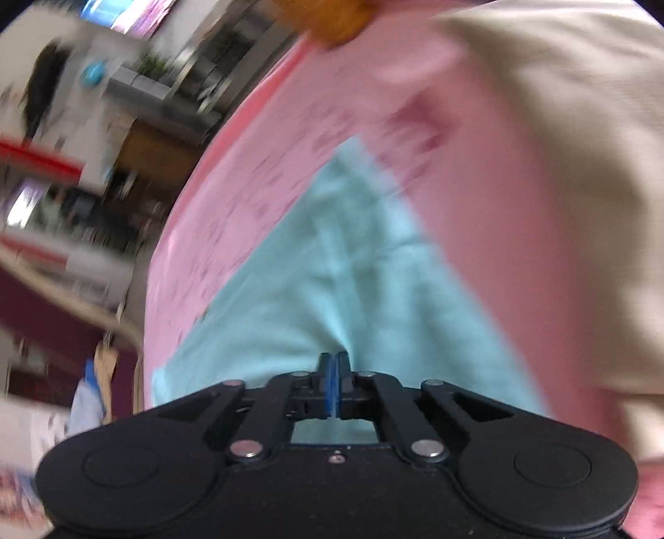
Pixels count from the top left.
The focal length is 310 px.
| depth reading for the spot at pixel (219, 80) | 1.650 m |
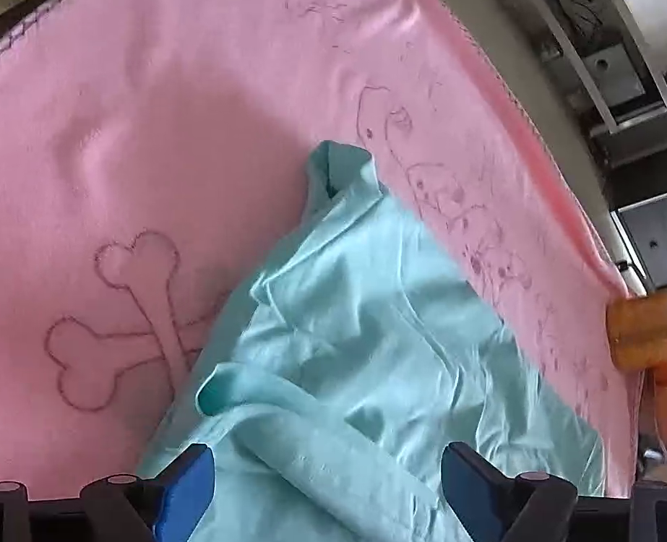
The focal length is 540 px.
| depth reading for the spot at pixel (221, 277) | 0.218 m |
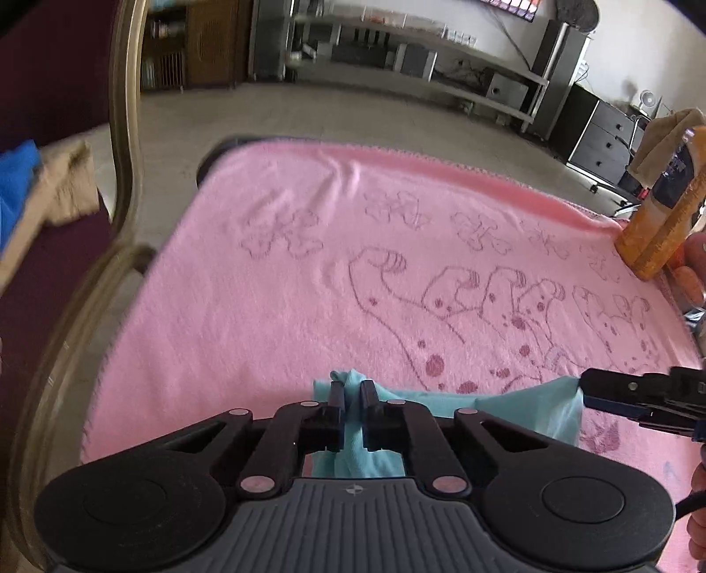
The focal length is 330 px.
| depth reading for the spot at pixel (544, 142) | 1.804 m |
